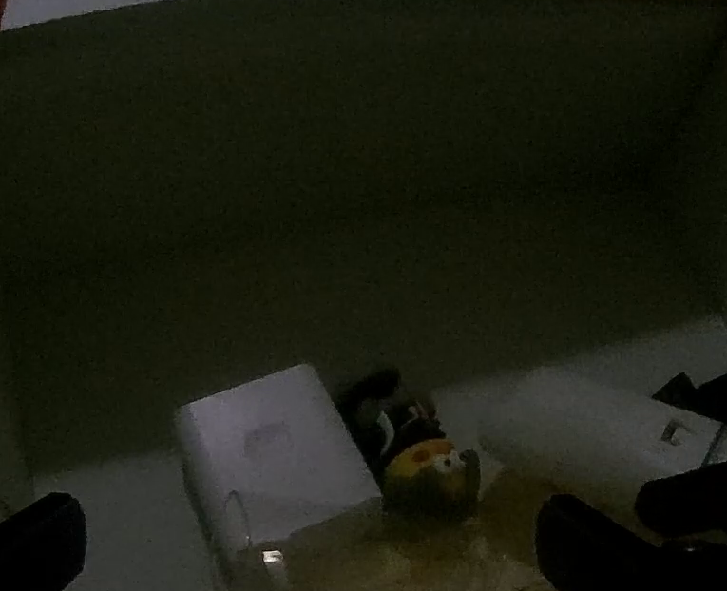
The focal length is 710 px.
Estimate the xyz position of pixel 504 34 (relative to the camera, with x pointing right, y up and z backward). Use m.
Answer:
(0.053, 0.097, -0.250)

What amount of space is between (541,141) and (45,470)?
9.55 inches

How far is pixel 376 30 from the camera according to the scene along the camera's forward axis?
233mm

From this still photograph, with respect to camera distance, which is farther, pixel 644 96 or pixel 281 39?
pixel 644 96

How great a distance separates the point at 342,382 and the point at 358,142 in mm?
92

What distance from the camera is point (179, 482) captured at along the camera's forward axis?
0.780 feet

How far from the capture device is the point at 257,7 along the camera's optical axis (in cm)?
21.1

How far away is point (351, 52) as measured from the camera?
9.33 inches

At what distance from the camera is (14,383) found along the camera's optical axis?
0.242 m

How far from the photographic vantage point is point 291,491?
6.51 inches

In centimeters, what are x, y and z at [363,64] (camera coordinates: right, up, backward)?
(0.1, 8.1, -24.2)

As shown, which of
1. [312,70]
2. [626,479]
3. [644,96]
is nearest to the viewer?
[626,479]

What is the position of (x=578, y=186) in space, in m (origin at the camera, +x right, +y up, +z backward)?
(0.106, 0.054, -0.338)

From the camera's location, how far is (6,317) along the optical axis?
25.7cm

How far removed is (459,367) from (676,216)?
149 mm

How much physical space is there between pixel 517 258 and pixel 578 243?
0.035 m

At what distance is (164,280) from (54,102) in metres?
0.093

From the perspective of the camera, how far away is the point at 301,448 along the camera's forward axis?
17.3cm

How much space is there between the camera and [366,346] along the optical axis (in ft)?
0.907

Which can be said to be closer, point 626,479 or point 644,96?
point 626,479

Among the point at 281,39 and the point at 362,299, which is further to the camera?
the point at 362,299

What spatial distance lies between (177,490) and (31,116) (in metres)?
0.137

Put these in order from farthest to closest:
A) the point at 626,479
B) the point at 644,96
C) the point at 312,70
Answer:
1. the point at 644,96
2. the point at 312,70
3. the point at 626,479
